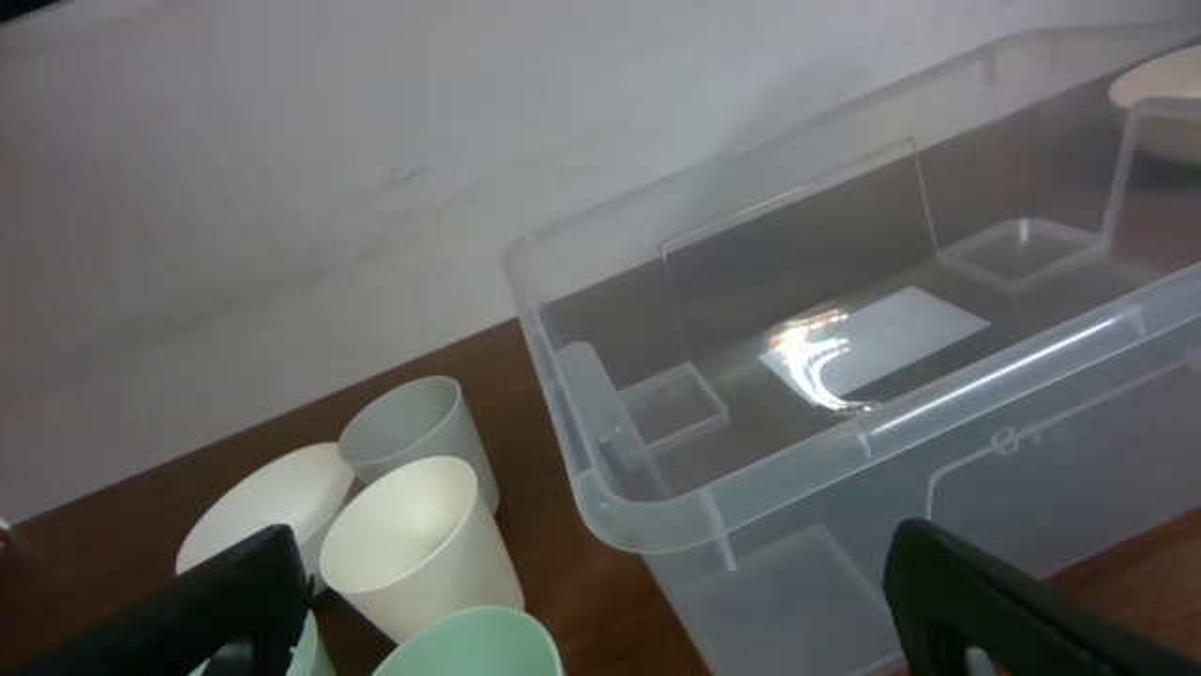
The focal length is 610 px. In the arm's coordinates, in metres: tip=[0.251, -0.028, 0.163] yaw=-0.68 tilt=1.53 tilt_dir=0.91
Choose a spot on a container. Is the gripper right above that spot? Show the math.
Container: pixel (866, 327)
Spot straight below the gripper: below the image
Error right in the image ≈ 0.131 m
Error up in the image ≈ 0.296 m
Image right, in the arm's axes = (cos(yaw), sin(yaw)) = (cos(-0.68), sin(-0.68)) = (0.778, -0.629)
Image up, in the arm's axes = (-sin(yaw), cos(yaw)) = (0.629, 0.778)
Move = error right × image right + error up × image up = 0.131 × (0.778, -0.629) + 0.296 × (0.629, 0.778) = (0.288, 0.148) m
New position = tip + move = (0.251, -0.028) + (0.288, 0.148) = (0.539, 0.120) m
Length of the move = √(0.288² + 0.148²) = 0.324 m
Lined up (within 0.02 m)? 0.324 ≥ 0.02, so no
